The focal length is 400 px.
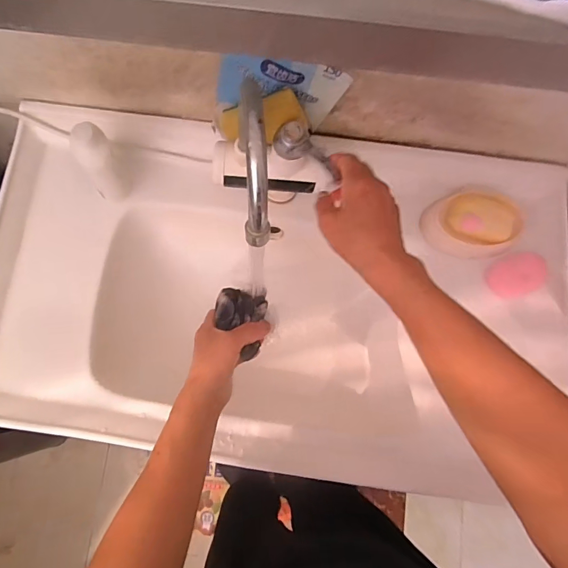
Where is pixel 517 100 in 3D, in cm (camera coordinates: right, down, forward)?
(25.9, -20.7, 51.2)

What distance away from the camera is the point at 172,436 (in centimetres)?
37.1

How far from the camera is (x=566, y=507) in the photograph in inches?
10.81

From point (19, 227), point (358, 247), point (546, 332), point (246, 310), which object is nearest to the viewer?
point (358, 247)

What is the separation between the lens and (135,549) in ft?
1.00

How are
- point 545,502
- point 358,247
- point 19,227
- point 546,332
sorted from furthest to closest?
point 546,332
point 19,227
point 358,247
point 545,502

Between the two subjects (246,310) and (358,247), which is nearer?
(358,247)

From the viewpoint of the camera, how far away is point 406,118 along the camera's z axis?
0.55 m

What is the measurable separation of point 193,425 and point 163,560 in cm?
11.6

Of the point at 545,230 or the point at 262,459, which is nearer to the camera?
the point at 262,459

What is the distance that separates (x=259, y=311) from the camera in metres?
0.49

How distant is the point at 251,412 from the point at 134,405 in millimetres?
192

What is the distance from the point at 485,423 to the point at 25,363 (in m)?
0.55

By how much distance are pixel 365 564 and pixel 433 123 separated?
56.5 cm

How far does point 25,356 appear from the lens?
51.5 cm

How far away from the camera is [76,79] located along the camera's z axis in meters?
0.51

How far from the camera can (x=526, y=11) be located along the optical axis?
0.29 metres

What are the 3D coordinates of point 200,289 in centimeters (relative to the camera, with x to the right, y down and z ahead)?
(-14.0, 1.1, 64.4)

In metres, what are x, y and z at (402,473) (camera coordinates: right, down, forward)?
(0.135, 0.224, 0.490)

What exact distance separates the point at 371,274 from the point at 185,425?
22.9 cm

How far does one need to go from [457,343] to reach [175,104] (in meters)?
0.47

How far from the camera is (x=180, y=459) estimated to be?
367 mm
